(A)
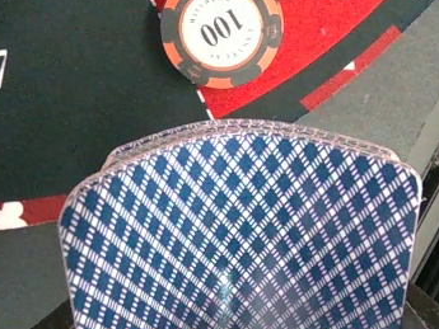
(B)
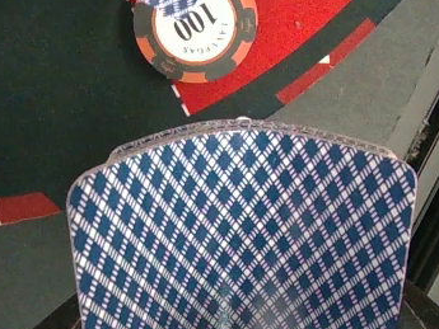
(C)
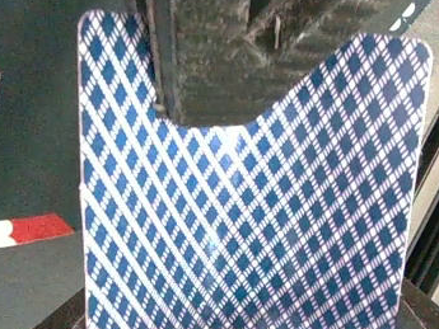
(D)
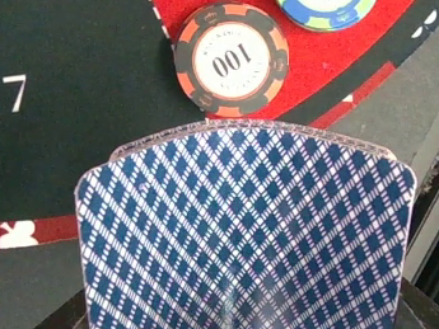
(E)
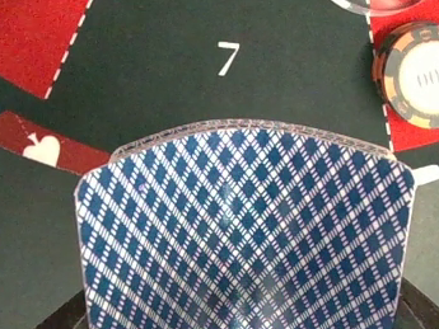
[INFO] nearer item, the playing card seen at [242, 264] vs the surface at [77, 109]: playing card seen at [242, 264]
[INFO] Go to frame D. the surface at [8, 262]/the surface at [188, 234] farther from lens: surface at [8, 262]
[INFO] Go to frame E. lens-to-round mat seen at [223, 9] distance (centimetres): 19
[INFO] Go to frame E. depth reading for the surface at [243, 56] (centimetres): 19
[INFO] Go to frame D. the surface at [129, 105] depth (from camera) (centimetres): 19
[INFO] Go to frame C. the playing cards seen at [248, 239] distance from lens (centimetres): 8
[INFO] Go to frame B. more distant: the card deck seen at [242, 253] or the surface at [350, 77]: surface at [350, 77]
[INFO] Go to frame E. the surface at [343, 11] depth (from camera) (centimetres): 19
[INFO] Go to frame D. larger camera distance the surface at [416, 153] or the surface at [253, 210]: surface at [416, 153]
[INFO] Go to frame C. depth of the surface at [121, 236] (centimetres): 8
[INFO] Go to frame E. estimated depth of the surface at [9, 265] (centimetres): 20
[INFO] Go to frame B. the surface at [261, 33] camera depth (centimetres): 18
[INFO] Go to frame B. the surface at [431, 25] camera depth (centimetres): 18
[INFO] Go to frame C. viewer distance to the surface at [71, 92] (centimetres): 19
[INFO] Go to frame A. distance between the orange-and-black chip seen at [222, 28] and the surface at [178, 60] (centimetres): 2
